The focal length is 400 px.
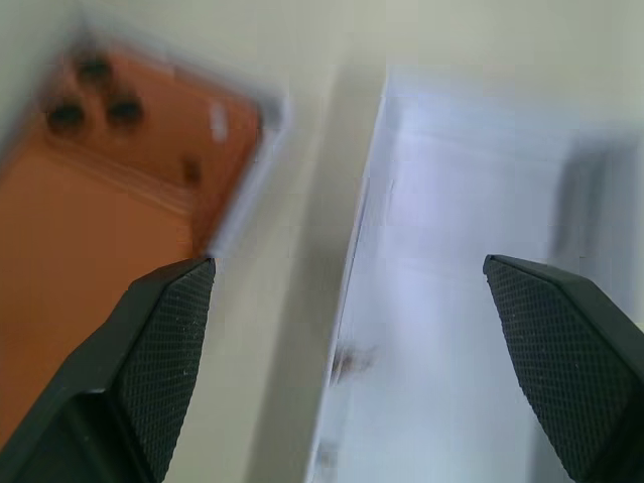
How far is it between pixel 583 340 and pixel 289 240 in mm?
108

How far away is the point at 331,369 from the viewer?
148 mm

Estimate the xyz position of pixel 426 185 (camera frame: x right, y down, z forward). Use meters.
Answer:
(0.043, -0.023, 0.165)

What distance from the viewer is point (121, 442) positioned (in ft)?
0.190

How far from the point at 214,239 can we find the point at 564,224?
5.57 inches

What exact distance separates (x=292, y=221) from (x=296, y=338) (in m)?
0.045

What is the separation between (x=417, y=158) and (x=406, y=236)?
0.111 feet

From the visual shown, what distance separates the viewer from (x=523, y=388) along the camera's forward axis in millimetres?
85

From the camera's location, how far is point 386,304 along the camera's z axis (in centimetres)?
15.3

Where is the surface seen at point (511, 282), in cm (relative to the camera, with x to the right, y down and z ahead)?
(4.3, 0.9, 9.1)

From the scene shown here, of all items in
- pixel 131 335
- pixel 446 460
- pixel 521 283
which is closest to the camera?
pixel 131 335

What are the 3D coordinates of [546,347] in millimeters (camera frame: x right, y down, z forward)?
(43, 20, 76)

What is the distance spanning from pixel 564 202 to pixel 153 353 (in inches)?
6.65

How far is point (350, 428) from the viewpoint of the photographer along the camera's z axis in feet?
0.473

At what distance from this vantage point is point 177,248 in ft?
0.453

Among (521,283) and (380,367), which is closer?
(521,283)

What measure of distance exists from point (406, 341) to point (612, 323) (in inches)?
3.55

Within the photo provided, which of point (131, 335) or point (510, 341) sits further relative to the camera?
point (510, 341)

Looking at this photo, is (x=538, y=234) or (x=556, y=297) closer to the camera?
(x=556, y=297)

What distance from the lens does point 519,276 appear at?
0.285ft

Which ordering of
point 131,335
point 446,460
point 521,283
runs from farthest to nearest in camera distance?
point 446,460 > point 521,283 > point 131,335

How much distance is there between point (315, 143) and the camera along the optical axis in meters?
0.165

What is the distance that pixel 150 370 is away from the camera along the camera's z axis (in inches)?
2.51
